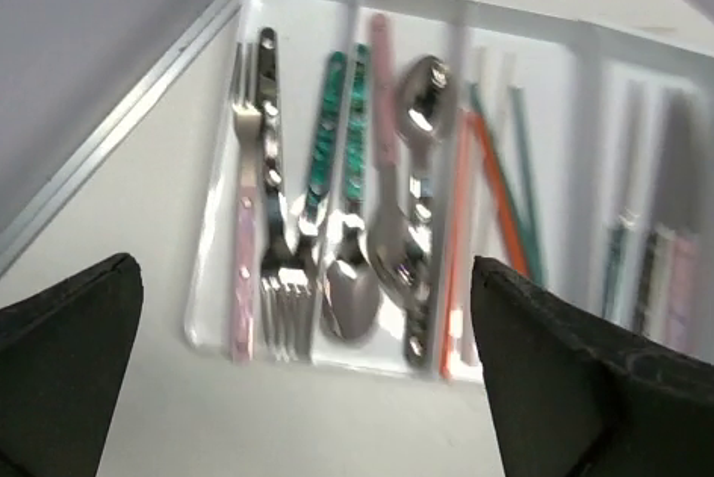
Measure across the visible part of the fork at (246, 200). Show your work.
Actual size ≈ 21.2 cm
Edges: (245, 359), (247, 53)
Apparent size = sqrt((247 - 245)^2 + (359 - 53)^2) = 306 px
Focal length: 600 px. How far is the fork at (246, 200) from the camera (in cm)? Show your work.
Distance from the camera = focal length * actual size / apparent size = 600 * 21.2 / 306 = 41.6 cm
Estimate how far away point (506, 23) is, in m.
0.45
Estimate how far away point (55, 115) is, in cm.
38.5
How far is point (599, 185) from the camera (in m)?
0.44
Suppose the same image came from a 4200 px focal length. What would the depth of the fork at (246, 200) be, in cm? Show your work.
Distance from the camera = focal length * actual size / apparent size = 4200 * 21.2 / 306 = 291.0 cm
